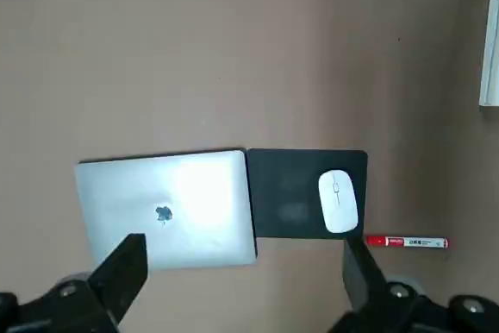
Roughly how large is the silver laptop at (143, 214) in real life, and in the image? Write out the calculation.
True span: about 30.5 cm
Edges: (84, 220), (249, 206)
Span in the image = sqrt((249 - 84)^2 + (220 - 206)^2) = 166 px
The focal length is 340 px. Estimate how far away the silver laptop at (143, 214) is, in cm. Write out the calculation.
Depth = focal length * true span / span in the image = 340 * 30.5 / 166 = 62.5 cm
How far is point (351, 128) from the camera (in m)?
0.568
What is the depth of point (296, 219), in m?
0.595
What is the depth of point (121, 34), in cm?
55.8
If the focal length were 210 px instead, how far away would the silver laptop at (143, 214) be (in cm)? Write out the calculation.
Depth = focal length * true span / span in the image = 210 * 30.5 / 166 = 38.6 cm
